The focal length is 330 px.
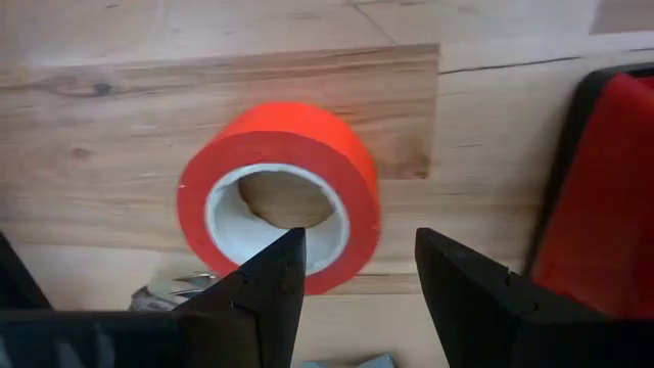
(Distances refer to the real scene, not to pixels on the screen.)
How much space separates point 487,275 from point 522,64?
6.2 centimetres

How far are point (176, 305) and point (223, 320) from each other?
97 millimetres

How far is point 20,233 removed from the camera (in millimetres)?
144

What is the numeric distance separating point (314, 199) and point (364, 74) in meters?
0.05

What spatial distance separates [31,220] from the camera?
0.14 m

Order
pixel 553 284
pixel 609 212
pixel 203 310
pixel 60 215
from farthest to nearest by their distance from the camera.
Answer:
1. pixel 60 215
2. pixel 553 284
3. pixel 609 212
4. pixel 203 310

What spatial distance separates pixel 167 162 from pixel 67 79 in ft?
0.13

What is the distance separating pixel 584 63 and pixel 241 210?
0.12 m

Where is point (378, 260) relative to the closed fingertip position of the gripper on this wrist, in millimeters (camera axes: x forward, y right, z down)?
(25, 10, 11)

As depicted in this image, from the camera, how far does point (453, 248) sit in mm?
85

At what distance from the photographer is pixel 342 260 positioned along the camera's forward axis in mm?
103

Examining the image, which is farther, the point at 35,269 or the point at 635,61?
the point at 35,269

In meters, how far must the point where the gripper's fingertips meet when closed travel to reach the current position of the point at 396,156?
0.03

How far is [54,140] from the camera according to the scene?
4.69 inches

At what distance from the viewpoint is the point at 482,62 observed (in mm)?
94

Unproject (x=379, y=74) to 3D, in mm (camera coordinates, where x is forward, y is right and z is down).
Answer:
(98, 15, -34)

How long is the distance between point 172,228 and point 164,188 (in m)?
0.02

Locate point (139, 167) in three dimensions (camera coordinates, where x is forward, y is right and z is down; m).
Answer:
(0.122, -0.071, -0.007)

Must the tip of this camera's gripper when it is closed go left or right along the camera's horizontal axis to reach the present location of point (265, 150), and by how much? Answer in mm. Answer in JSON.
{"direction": "left", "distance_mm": 27}

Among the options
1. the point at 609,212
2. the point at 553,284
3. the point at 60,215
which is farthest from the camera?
the point at 60,215

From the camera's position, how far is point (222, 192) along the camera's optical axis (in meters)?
0.10

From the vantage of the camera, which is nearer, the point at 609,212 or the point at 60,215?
the point at 609,212

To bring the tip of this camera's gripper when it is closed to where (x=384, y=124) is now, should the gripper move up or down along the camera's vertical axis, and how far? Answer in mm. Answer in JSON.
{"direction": "up", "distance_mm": 39}

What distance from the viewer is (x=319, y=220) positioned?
0.417 feet

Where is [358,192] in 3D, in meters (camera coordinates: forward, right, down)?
(0.091, 0.008, 0.002)

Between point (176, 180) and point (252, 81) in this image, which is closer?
point (252, 81)

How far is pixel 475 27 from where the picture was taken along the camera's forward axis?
0.295 ft
